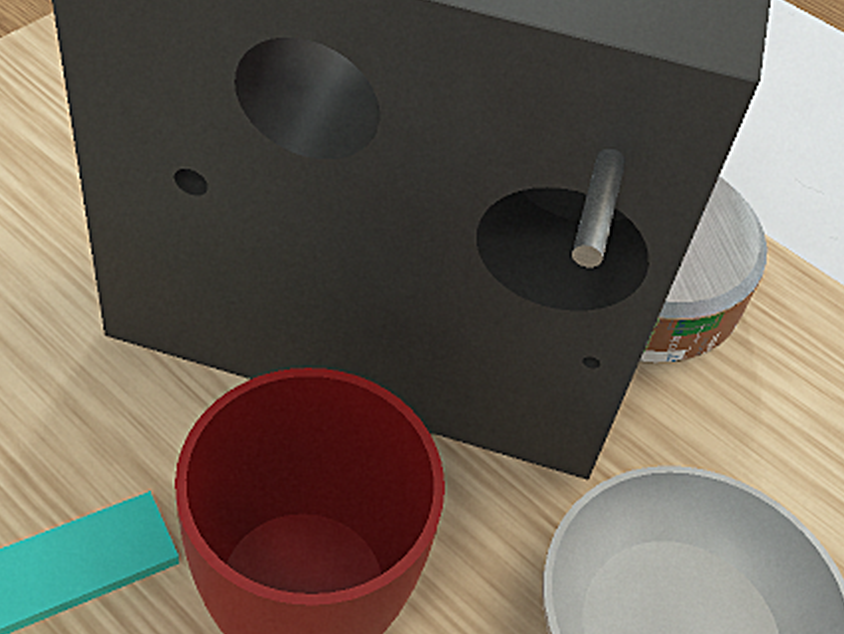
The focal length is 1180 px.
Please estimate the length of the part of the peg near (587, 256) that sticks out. 1.3 inches
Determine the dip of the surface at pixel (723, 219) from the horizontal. 0 deg
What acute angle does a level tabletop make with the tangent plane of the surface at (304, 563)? 0 deg
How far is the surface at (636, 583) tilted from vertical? 90 deg
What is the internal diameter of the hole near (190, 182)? 0.4 inches
